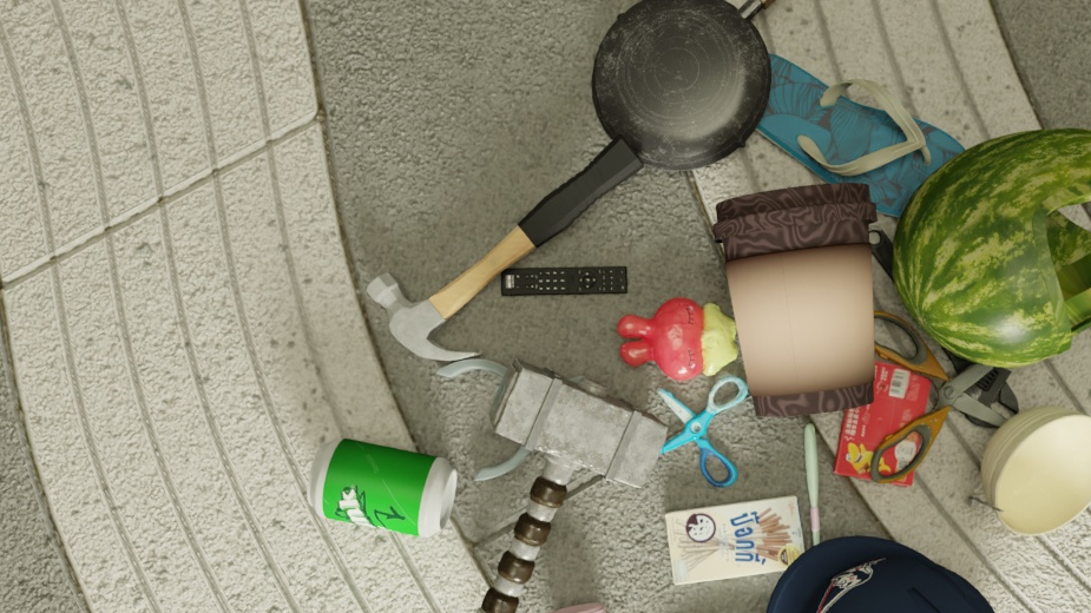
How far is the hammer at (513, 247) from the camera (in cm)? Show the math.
Edges: (382, 308), (640, 158)
True span parallel to the image plane ≈ 32.5 cm
Span in pixels = √((640 - 382)² + (308 - 158)²) = 298 px
Focal length ≈ 1080 px
Distance from the camera = focal length · true span / span in pixels = 1080 · 32.5 / 298 = 117.8 cm
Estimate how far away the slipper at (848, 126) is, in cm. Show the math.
Edges: (770, 62), (964, 149)
True span parallel to the image plane ≈ 23.6 cm
Span in pixels = √((964 - 770)² + (149 - 62)²) = 213 px
Distance from the camera = focal length · true span / span in pixels = 1080 · 23.6 / 213 = 119.7 cm
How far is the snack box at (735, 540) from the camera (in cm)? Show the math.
Edges: (669, 551), (803, 533)
True span parallel to the image plane ≈ 15.1 cm
Span in pixels = √((803 - 669)² + (551 - 533)²) = 135 px
Distance from the camera = focal length · true span / span in pixels = 1080 · 15.1 / 135 = 120.8 cm
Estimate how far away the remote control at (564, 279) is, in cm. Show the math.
Edges: (500, 282), (627, 280)
True span parallel to the image plane ≈ 14.2 cm
Span in pixels = √((627 - 500)² + (282 - 280)²) = 127 px
Distance from the camera = focal length · true span / span in pixels = 1080 · 14.2 / 127 = 120.8 cm
